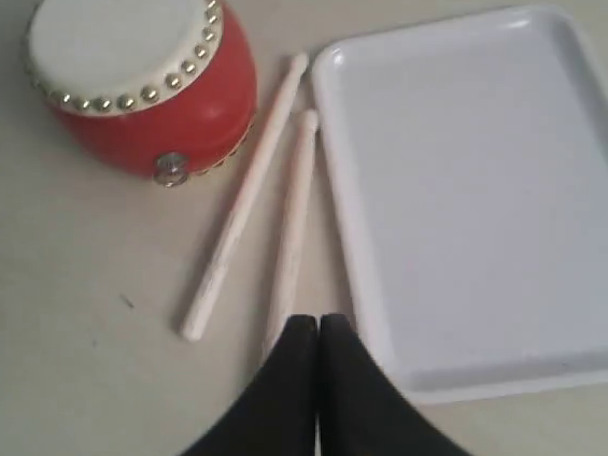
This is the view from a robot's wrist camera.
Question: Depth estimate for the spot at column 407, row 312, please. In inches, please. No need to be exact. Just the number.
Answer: 13

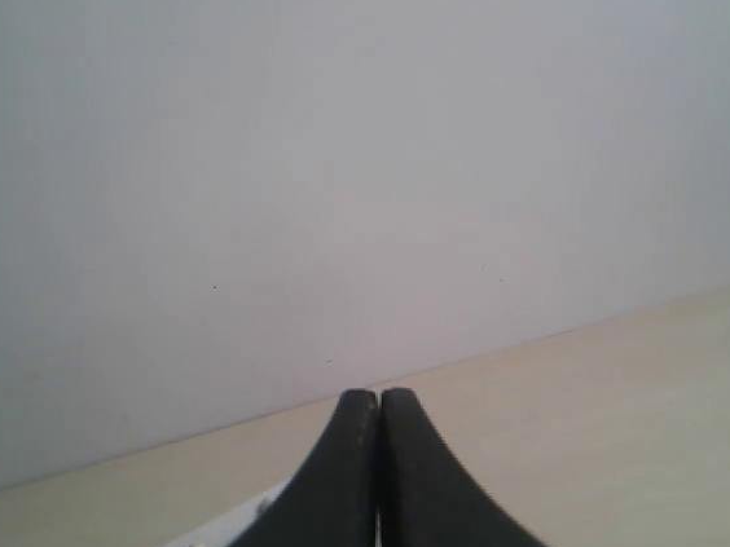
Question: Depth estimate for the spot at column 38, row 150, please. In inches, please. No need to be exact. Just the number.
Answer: 25

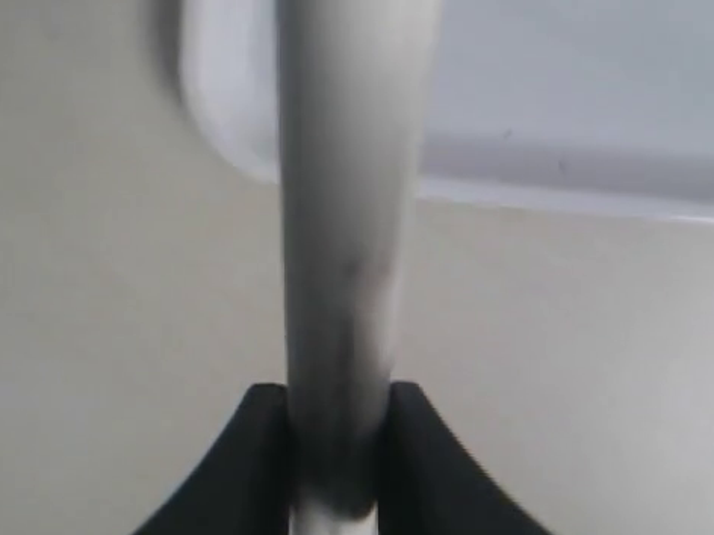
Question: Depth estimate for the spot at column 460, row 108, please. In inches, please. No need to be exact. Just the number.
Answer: 8

